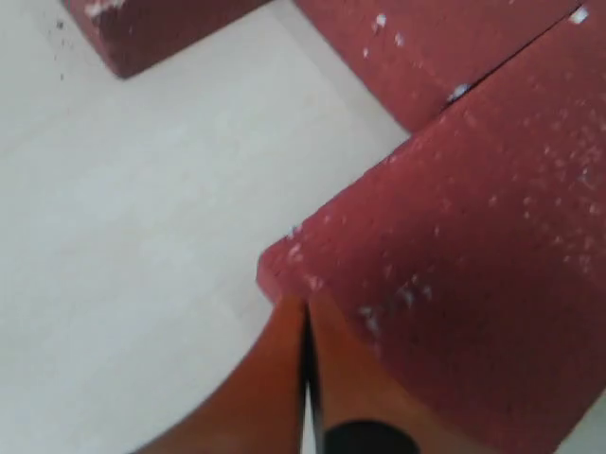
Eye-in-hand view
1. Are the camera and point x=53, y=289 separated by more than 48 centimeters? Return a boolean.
false
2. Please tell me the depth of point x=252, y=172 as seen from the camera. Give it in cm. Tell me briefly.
Looks like 24.3 centimeters.
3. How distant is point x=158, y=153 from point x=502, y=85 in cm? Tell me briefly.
I'd say 16.7 centimeters.
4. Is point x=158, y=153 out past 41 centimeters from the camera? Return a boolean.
false
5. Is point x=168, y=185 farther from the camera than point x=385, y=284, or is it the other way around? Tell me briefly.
Point x=168, y=185 is more distant.
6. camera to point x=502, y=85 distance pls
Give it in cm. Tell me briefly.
Depth: 20.7 centimeters.
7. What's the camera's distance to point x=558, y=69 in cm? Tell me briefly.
I'd say 21.3 centimeters.
